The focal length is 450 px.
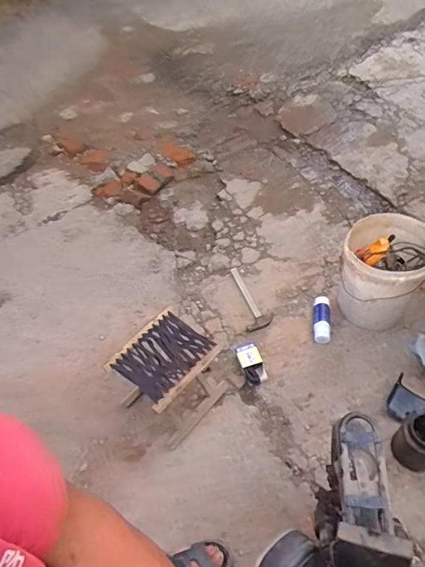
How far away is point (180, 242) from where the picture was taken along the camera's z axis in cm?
223.3

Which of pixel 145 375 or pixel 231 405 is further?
pixel 231 405

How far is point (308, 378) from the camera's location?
167.1 centimetres

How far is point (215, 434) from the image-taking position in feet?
5.120

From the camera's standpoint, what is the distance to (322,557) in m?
0.847

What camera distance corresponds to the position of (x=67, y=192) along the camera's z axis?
2.693 m

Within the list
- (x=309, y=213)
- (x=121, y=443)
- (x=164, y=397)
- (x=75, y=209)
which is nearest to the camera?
(x=164, y=397)

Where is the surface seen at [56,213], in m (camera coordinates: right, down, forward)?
(-0.896, -0.399, 2.554)

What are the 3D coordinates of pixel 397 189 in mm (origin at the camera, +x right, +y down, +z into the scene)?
(984, -498, 2369)

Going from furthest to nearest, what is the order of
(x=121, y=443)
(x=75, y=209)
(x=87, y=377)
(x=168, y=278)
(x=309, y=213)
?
(x=75, y=209)
(x=309, y=213)
(x=168, y=278)
(x=87, y=377)
(x=121, y=443)

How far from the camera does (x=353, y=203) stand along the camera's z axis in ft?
7.594

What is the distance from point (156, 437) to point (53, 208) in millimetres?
1600

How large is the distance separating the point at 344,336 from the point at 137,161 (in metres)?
1.612

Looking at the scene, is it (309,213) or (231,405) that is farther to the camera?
(309,213)

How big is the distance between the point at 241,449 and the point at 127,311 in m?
0.774

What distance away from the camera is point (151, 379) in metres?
1.423

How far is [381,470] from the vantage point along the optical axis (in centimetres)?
85.4

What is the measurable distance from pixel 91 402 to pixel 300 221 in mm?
1307

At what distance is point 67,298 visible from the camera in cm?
204.8

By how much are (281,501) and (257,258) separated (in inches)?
41.20

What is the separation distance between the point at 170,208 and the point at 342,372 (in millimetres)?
1280

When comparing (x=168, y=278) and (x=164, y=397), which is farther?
(x=168, y=278)

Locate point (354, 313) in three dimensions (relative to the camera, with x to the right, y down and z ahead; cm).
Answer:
(56.3, 11.8, 176.9)
